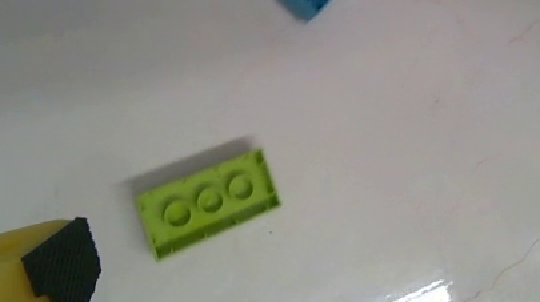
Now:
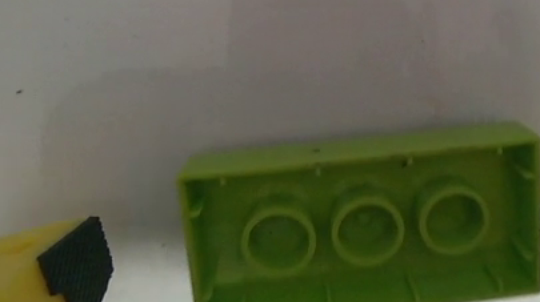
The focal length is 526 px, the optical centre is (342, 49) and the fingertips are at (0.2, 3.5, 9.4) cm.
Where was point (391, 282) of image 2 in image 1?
[226, 220]
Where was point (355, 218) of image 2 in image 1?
[205, 198]
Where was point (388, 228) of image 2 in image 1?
[219, 198]
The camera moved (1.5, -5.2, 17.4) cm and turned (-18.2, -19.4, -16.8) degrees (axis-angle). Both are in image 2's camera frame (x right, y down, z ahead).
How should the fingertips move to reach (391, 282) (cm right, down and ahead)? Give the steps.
In image 1: (226, 220)
Lens distortion: small
Without the rotation = (226, 220) rotated by (18.2, 19.4, 16.8) degrees = (389, 34)
Parallax in y = 34 - 282 = -248 px
Pixels from centre = 34 - 49 = -15 px
Depth = (focal length * move down - pixels from centre * move ahead) / parallax = (526 * (-5.2) - (-15) * 17.4) / (-248) = (-2735.2 - (-261)) / (-248) = -2474.2 / (-248) = 10.0 cm
Right of the camera = (x - centre x) * depth / focal length = (391 - 342) * 10.0 / 526 = 0.9 cm
Down from the camera = (y - centre y) * depth / focal length = (282 - 49) * 10.0 / 526 = 4.4 cm
Offset = (right, down, depth) - fingertips = (0.9, 4.4, 10.0) - (0.2, 3.5, 9.4) = (0.7, 0.9, 0.6) cm
Is that point where the fingertips would close? maybe
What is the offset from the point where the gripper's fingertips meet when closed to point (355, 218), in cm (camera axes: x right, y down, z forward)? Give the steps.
In image 1: (205, 198)
Lens distortion: small
Without the rotation = (205, 198) rotated by (18.2, 19.4, 16.8) degrees = (376, 8)
Parallax in y = 8 - 218 = -210 px
Pixels from centre = 8 - 49 = -41 px
Depth = (focal length * move down - pixels from centre * move ahead) / parallax = (526 * (-5.2) - (-41) * 17.4) / (-210) = (-2735.2 - (-713.4)) / (-210) = -2021.8 / (-210) = 9.6 cm
Right of the camera = (x - centre x) * depth / focal length = (355 - 342) * 9.6 / 526 = 0.2 cm
Down from the camera = (y - centre y) * depth / focal length = (218 - 49) * 9.6 / 526 = 3.1 cm
Offset = (right, down, depth) - fingertips = (0.2, 3.1, 9.6) - (0.2, 3.5, 9.4) = (0.0, -0.4, 0.2) cm
Is that point where the fingertips would close? yes
